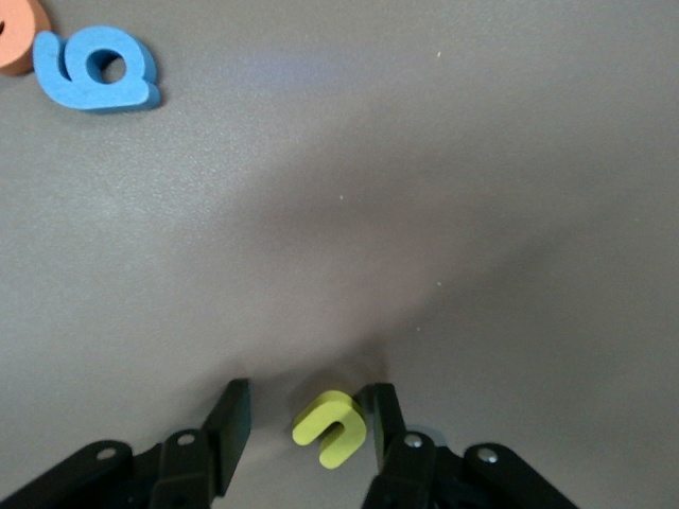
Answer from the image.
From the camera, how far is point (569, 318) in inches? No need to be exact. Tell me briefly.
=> Point (569, 318) sits 6 inches from the camera.
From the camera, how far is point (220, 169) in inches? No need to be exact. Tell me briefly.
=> Point (220, 169) lies at roughly 6 inches from the camera.
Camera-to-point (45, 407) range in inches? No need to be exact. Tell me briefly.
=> In this image, the depth of point (45, 407) is roughly 6 inches.
